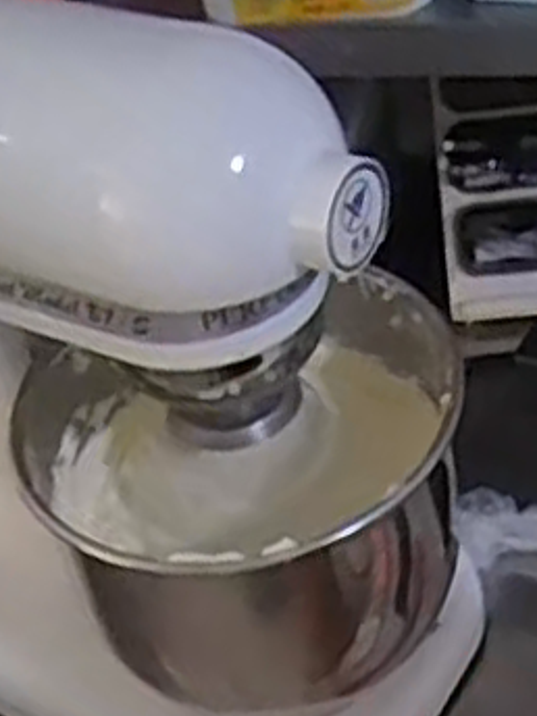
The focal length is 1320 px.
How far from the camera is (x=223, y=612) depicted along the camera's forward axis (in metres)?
0.69

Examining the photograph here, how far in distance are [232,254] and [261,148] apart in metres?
0.05

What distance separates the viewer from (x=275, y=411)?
68.4 centimetres

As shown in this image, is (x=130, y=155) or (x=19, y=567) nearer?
(x=130, y=155)

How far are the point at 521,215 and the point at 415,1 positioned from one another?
25.1 cm

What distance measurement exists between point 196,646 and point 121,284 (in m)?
0.23

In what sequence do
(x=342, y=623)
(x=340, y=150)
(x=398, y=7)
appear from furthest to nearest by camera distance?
(x=398, y=7), (x=342, y=623), (x=340, y=150)

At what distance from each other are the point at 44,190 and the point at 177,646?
25.8 centimetres

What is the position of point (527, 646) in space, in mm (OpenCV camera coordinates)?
(240, 266, 1220)

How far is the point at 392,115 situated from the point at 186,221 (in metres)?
0.48

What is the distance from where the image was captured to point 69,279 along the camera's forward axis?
587mm

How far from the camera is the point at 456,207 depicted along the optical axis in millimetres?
987

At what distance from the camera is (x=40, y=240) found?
589 mm

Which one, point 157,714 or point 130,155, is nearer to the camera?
point 130,155

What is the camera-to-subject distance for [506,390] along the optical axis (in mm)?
936

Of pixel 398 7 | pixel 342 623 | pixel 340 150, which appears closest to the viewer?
pixel 340 150

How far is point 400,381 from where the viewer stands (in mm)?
755

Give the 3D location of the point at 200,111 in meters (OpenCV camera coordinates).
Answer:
(-0.029, -0.106, 0.565)

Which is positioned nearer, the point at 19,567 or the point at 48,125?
the point at 48,125

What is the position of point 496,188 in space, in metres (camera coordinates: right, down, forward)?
(0.171, -0.127, 0.980)

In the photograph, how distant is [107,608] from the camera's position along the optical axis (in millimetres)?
686

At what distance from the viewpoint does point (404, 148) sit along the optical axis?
102.7 cm

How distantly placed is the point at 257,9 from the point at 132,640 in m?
0.38
